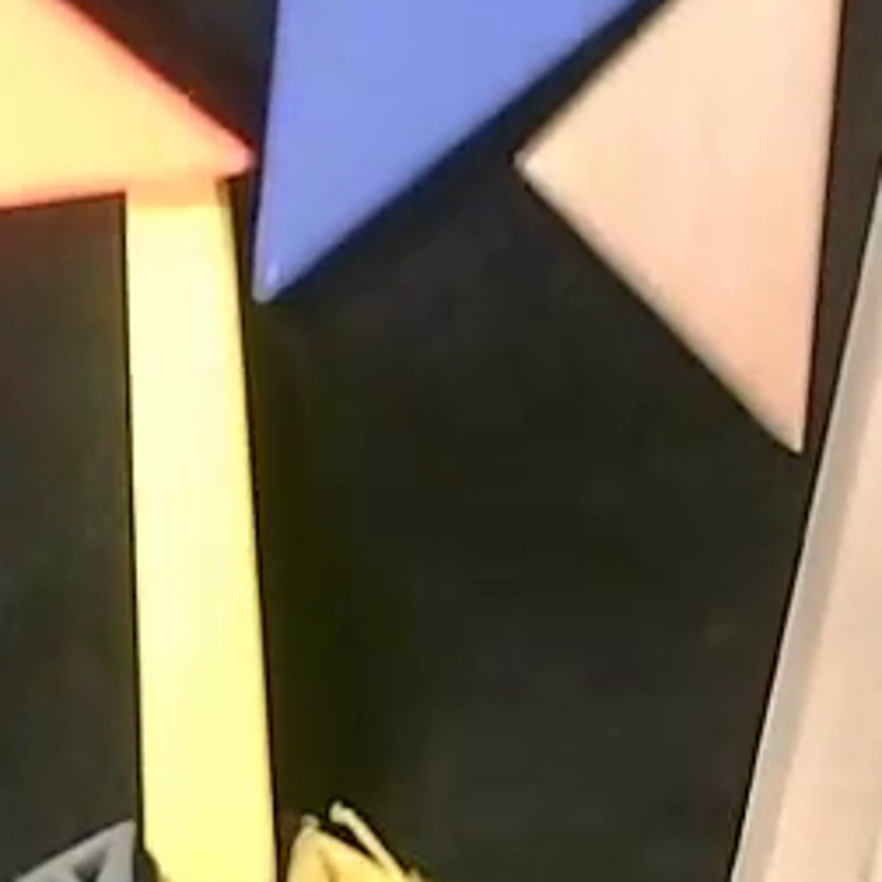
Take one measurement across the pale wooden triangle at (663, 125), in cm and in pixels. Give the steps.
Real span ≈ 2.2 cm
Opposite edges: (555, 116), (827, 140)
Span in pixels = sqrt((827 - 555)^2 + (140 - 116)^2) = 273 px
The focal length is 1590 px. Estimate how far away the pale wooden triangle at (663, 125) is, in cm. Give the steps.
Distance from the camera = focal length * real span / span in pixels = 1590 * 2.2 / 273 = 12.8 cm
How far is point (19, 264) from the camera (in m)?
0.137
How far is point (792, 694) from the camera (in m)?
0.147
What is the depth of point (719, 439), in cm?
14.2
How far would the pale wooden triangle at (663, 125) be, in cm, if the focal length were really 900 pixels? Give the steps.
Distance from the camera = focal length * real span / span in pixels = 900 * 2.2 / 273 = 7.3 cm
